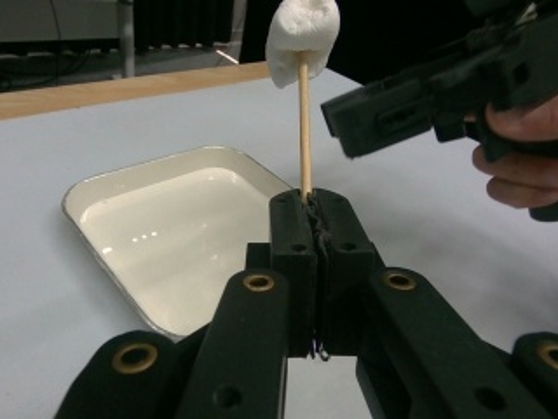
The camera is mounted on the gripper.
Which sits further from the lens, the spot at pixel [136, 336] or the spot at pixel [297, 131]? spot at pixel [297, 131]
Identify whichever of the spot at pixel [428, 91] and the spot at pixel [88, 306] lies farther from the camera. spot at pixel [88, 306]
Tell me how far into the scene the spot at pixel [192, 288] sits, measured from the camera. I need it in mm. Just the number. 226
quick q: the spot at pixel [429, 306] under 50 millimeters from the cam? No
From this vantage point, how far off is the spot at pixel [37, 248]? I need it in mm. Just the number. 226
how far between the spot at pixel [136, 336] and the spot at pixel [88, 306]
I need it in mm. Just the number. 168
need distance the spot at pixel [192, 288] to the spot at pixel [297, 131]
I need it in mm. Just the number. 245
